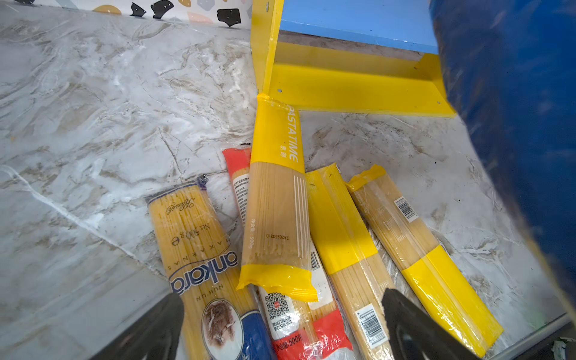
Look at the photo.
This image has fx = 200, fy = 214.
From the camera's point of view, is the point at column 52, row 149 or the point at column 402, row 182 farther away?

The point at column 402, row 182.

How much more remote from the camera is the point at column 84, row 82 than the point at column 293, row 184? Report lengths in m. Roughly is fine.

0.05 metres.

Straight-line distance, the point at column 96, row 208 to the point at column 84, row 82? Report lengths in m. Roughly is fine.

0.22 metres.

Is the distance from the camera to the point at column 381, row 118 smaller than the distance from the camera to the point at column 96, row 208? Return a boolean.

False

